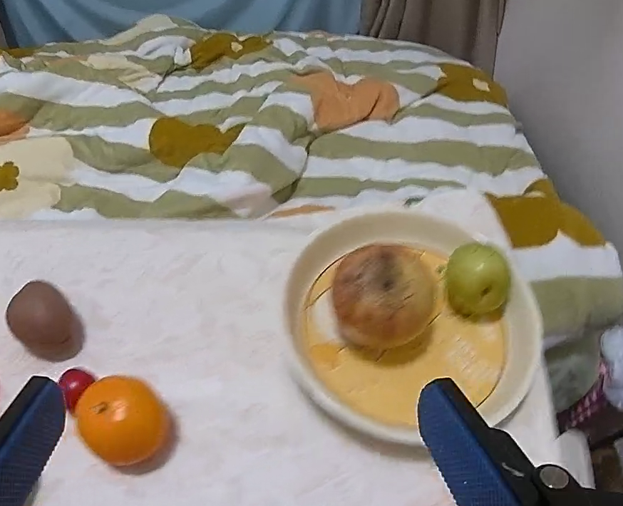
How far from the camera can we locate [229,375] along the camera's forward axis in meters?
0.297

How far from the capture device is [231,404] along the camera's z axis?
0.926 ft

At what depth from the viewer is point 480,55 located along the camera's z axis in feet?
4.097

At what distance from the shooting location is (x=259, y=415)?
0.914 ft

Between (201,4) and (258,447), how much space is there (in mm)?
1493

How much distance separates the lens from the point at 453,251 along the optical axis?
0.332 metres

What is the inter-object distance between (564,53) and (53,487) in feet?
3.984

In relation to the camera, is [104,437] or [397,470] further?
[397,470]

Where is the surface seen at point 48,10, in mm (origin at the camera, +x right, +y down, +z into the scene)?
(-928, -920, 1219)

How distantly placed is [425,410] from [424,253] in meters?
0.275

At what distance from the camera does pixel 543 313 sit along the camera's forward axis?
20.16 inches

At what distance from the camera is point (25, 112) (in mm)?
793

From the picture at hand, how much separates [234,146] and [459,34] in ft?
3.473

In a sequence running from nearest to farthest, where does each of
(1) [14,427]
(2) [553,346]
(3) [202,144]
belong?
1. (1) [14,427]
2. (2) [553,346]
3. (3) [202,144]

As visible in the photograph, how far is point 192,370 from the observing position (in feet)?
0.976

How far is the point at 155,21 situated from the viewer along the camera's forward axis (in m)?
1.155

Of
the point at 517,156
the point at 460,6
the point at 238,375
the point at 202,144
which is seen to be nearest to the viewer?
the point at 238,375

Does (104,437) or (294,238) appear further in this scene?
(294,238)

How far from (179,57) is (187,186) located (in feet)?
1.931

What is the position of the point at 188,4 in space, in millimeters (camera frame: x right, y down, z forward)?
(-397, -877, 1314)

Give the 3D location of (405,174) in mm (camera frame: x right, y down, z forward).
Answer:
(169, -137, 760)

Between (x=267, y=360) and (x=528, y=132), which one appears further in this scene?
(x=528, y=132)

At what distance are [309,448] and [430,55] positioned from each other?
1.160 meters
